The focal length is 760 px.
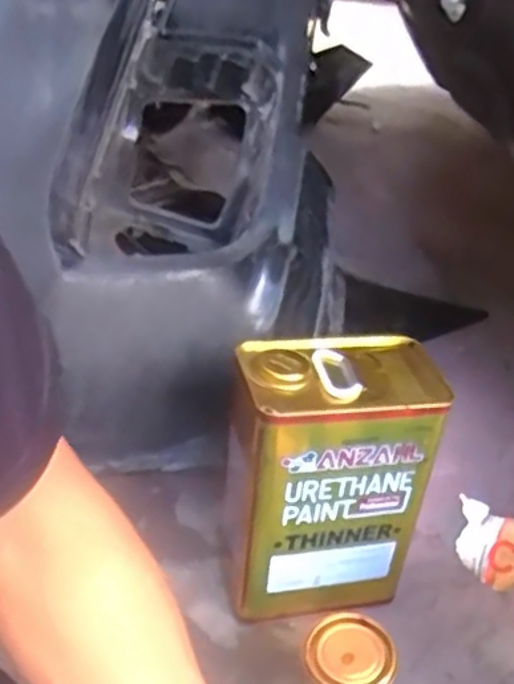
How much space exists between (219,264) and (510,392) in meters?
0.458

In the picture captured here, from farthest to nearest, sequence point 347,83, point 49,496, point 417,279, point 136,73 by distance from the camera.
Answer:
1. point 347,83
2. point 417,279
3. point 136,73
4. point 49,496

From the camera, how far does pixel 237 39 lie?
0.918 metres

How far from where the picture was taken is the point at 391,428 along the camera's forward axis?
61.3 cm

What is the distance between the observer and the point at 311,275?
81.6 cm

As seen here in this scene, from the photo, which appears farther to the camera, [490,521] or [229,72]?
[229,72]

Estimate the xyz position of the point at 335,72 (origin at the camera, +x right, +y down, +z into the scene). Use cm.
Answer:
(15.8, -50.9, 158.0)

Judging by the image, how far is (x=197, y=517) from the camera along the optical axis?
0.785 m

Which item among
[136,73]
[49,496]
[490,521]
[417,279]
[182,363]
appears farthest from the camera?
[417,279]

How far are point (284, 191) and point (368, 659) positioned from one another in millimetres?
487

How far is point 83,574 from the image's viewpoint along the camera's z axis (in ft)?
1.207

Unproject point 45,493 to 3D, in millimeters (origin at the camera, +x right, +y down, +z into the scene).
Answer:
(-101, 74, 371)

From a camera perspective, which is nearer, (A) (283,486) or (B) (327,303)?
(A) (283,486)

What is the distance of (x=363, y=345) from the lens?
0.665 m

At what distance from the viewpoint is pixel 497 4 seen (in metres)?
0.694

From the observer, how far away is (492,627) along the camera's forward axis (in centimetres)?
69.5

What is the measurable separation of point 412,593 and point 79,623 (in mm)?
455

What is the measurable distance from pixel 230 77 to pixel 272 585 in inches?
22.29

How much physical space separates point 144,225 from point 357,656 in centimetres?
54.4

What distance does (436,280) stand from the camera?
1.267 m

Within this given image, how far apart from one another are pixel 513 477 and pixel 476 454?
5.8 centimetres

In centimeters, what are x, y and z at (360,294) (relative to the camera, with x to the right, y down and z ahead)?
(14.1, -6.1, 104.5)
